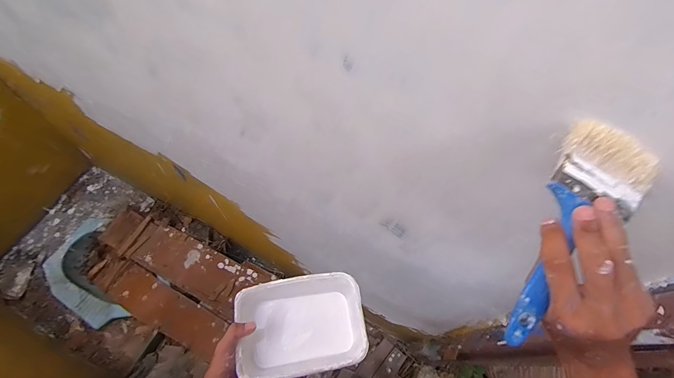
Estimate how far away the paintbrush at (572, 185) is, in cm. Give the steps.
Opposite edges: (606, 124), (518, 346)
Actual span across the view ≈ 19.7 cm
Span in the image = √((606 − 518)² + (346 − 124)²) = 239 px
Focal length ≈ 340 px
Distance = focal length × actual span / span in the image = 340 × 19.7 / 239 = 28.0 cm
